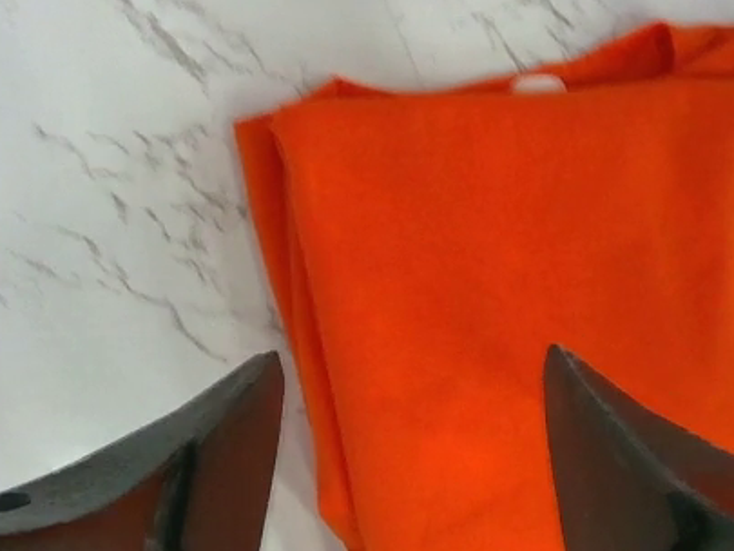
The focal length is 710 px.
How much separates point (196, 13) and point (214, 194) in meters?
0.06

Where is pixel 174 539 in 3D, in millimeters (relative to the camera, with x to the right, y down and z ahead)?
(-23, 31, 85)

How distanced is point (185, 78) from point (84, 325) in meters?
0.09

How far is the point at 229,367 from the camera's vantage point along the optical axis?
0.25m

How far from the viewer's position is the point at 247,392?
4.67 inches

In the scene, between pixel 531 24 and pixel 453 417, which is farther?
pixel 531 24

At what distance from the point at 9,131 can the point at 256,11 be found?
0.298ft

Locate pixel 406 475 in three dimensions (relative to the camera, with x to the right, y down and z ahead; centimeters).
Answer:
(1.3, 6.4, 22.7)

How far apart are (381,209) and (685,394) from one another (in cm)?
12.8

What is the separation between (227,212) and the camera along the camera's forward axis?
251mm

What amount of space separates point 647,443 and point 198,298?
183 millimetres

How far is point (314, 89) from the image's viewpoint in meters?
0.26

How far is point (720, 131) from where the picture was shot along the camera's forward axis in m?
0.27

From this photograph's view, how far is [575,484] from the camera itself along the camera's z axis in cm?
11.7

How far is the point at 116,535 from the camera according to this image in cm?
6.9

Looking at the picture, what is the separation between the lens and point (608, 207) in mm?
256

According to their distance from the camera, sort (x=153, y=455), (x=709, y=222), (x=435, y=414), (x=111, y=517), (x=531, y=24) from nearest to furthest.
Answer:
(x=111, y=517)
(x=153, y=455)
(x=435, y=414)
(x=709, y=222)
(x=531, y=24)

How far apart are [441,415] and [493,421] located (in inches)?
0.74

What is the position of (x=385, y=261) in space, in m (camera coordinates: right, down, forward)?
(0.006, -0.004, 0.233)

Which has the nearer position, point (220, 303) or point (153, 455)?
point (153, 455)

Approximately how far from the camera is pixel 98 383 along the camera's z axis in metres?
0.24

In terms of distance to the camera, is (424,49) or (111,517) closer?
(111,517)

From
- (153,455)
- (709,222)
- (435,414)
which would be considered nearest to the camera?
(153,455)
